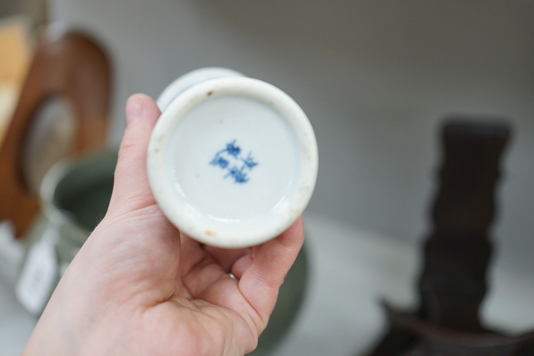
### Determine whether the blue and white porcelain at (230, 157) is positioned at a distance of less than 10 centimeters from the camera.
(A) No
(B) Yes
A

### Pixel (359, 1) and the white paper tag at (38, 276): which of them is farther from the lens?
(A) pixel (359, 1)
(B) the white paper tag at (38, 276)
A

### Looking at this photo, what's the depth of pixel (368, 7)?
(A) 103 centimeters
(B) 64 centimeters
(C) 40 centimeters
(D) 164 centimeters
C

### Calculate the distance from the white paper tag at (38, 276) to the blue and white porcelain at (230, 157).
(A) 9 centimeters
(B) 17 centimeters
B

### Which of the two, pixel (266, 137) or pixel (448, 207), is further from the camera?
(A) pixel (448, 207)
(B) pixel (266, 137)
A

